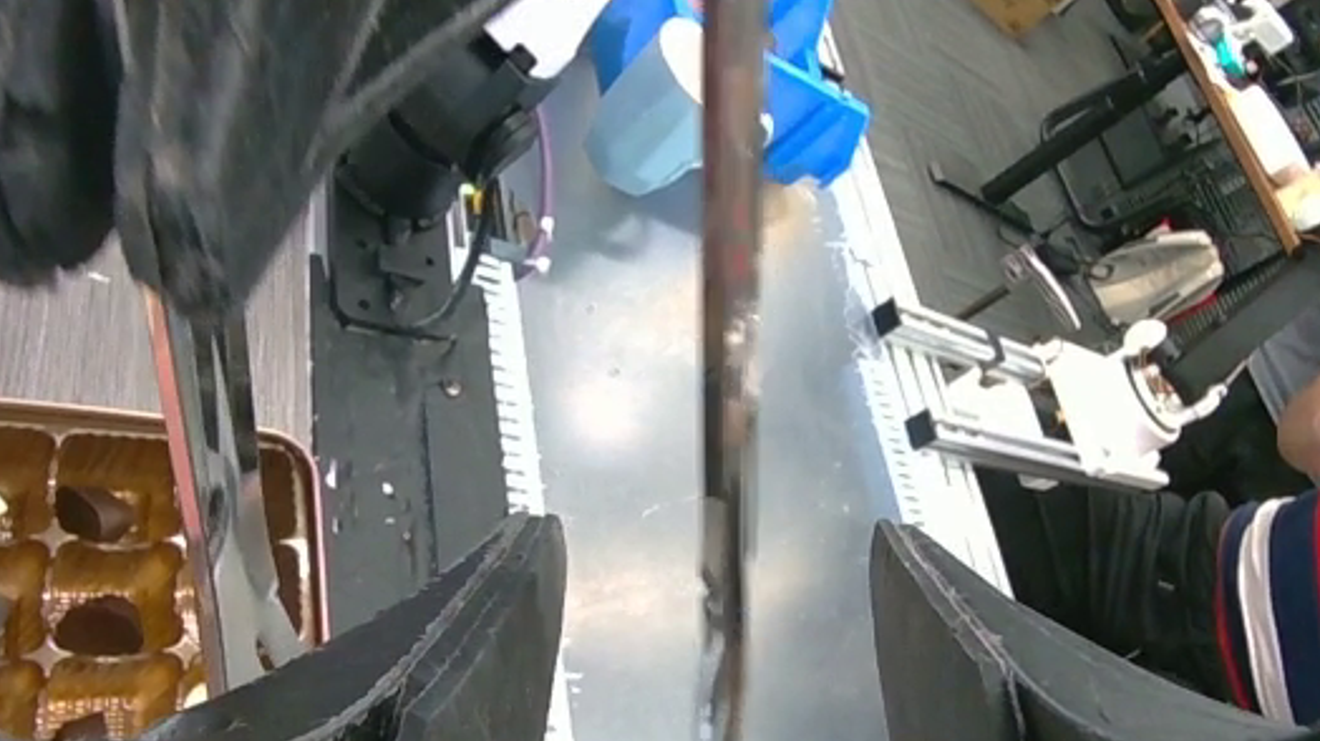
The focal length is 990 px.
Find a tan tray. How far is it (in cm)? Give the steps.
Location: (31, 444)
Edges: (65, 407), (65, 724)
Apparent size = 724 − 407 = 317 px
Real size ≈ 11.6 cm
Distance = focal length × real size ÷ apparent size = 990 × 11.6 ÷ 317 = 36.2 cm
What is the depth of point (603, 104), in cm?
70.5
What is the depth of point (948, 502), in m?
0.85
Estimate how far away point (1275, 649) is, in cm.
97.1
